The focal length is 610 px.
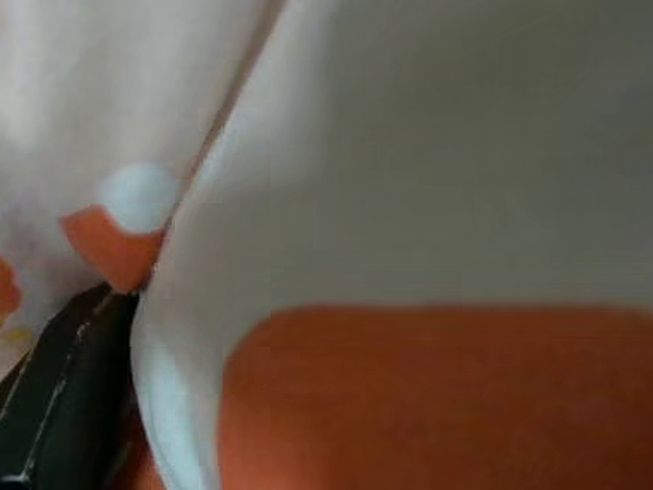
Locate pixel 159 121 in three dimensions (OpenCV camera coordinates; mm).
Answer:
(-21, -15, 73)

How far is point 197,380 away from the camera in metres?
0.071

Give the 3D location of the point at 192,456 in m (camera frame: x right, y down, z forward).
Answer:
(-0.015, 0.024, 0.069)

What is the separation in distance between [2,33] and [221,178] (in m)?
0.030

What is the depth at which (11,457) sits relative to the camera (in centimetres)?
6.7

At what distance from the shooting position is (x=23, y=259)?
3.24 inches

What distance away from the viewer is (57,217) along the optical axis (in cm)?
7.9

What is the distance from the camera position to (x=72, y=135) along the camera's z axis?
7.2 centimetres

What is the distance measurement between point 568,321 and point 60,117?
2.52 inches

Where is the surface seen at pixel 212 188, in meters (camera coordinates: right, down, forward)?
(-0.013, -0.007, 0.071)

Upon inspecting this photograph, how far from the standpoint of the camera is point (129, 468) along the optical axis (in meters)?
0.081

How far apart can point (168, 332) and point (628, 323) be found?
5.2 centimetres

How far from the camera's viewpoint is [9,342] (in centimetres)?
8.6

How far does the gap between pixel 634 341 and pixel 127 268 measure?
0.199 feet

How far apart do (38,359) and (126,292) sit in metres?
0.014

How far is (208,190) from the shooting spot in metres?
0.071

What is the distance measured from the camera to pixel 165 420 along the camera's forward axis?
2.77 inches
